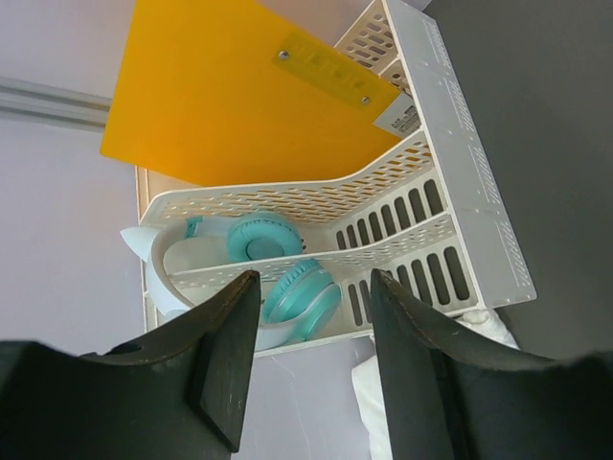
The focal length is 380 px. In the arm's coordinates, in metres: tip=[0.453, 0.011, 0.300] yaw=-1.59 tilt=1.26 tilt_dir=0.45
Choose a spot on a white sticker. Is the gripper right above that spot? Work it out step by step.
White sticker: at (398, 119)
Going straight down, the gripper lands at: (586, 281)
Gap right in the image ≈ -0.112 m
Gap up in the image ≈ 0.157 m
Image right, in the arm's axes = (cos(yaw), sin(yaw)) = (cos(-1.59), sin(-1.59)) = (-0.019, -1.000)
Image up, in the arm's axes = (-sin(yaw), cos(yaw)) = (1.000, -0.019)
Move = gap right × image right + gap up × image up = -0.112 × (-0.019, -1.000) + 0.157 × (1.000, -0.019) = (0.159, 0.109) m
New position = tip + move = (0.453, 0.011) + (0.159, 0.109) = (0.612, 0.120) m
Distance to move = √(0.159² + 0.109²) = 0.193 m
Lined up (within 0.02 m)? 0.193 ≥ 0.02, so no
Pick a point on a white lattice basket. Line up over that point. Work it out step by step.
White lattice basket: at (354, 232)
Going straight down, the gripper lands at: (586, 281)
Gap right in the image ≈ -0.269 m
Gap up in the image ≈ 0.070 m
Image right, in the arm's axes = (cos(yaw), sin(yaw)) = (cos(-1.59), sin(-1.59)) = (-0.019, -1.000)
Image up, in the arm's axes = (-sin(yaw), cos(yaw)) = (1.000, -0.019)
Move = gap right × image right + gap up × image up = -0.269 × (-0.019, -1.000) + 0.070 × (1.000, -0.019) = (0.075, 0.268) m
New position = tip + move = (0.453, 0.011) + (0.075, 0.268) = (0.528, 0.279) m
Distance to move = √(0.075² + 0.268²) = 0.278 m
Already lined up (within 0.02 m)? 0.278 ≥ 0.02, so no
